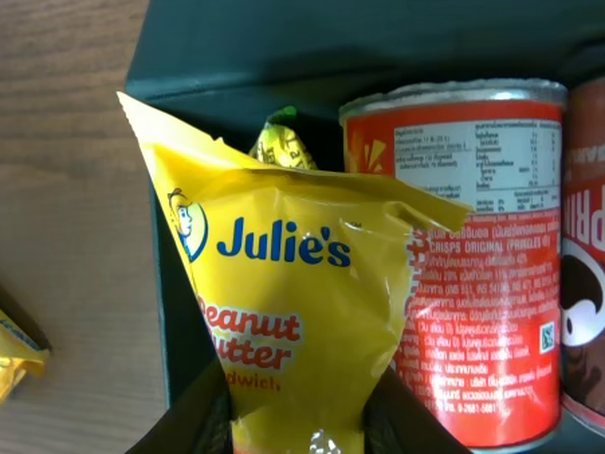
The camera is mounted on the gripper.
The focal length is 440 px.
Please tell me the depth of the spot at pixel x=598, y=331 as seen from the camera.
A. 35 centimeters
B. 12 centimeters
C. 58 centimeters
D. 21 centimeters
Answer:
B.
how far away is the spot at pixel x=103, y=176 from the camera in this shot
A. 23 centimeters
B. 15 centimeters
Answer:
A.
Which of the spot at pixel x=183, y=141 or the spot at pixel x=32, y=66 is the shorter distance from the camera?
A. the spot at pixel x=32, y=66
B. the spot at pixel x=183, y=141
Answer:
B.
From where the camera is, is the spot at pixel x=148, y=395 the more distant one compared to the spot at pixel x=479, y=223?
A. No
B. Yes
Answer:
B.
Checking: how far is the spot at pixel x=103, y=176 from the spot at pixel x=479, y=223?
A. 20 centimeters
B. 6 centimeters
C. 35 centimeters
D. 11 centimeters
Answer:
A.
